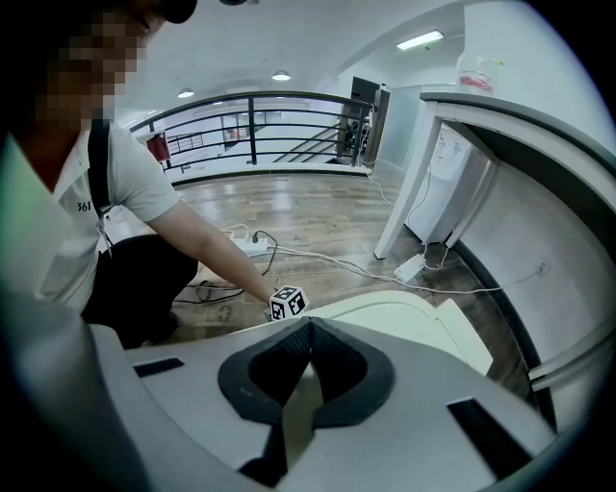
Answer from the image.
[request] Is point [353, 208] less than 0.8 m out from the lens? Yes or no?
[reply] no
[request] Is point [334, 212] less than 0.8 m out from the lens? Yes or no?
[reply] no
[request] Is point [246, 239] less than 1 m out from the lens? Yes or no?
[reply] yes
